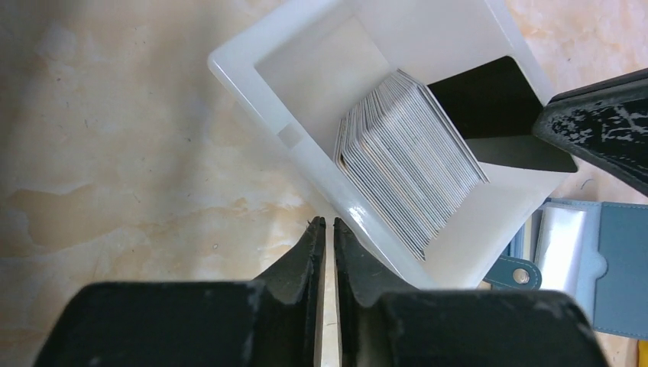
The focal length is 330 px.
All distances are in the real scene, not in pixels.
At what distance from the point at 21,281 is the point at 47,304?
15mm

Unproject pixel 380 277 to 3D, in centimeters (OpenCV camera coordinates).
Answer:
(1.3, 2.4, 8.5)

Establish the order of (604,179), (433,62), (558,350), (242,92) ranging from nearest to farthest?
1. (558,350)
2. (242,92)
3. (433,62)
4. (604,179)

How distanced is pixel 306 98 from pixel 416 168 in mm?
87

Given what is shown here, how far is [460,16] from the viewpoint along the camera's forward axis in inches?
6.17

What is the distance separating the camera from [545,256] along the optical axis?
24.2 centimetres

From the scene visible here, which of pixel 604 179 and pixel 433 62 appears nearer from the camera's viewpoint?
pixel 433 62

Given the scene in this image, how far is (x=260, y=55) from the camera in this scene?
0.106m

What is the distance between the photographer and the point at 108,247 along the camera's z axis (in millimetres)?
156

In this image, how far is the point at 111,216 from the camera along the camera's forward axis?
157mm

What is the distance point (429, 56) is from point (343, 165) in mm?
98

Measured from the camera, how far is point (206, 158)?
0.569 feet

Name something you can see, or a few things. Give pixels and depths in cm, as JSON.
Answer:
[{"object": "white tray", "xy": [238, 73], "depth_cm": 10.4}, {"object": "teal card holder", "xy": [619, 267], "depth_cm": 25.5}]

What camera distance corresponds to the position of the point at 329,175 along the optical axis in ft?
0.378

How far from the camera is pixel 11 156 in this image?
14.3cm

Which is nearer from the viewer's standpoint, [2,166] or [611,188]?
[2,166]

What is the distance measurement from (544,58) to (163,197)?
0.998ft

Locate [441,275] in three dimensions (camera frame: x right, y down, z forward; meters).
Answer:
(0.063, 0.052, 0.186)
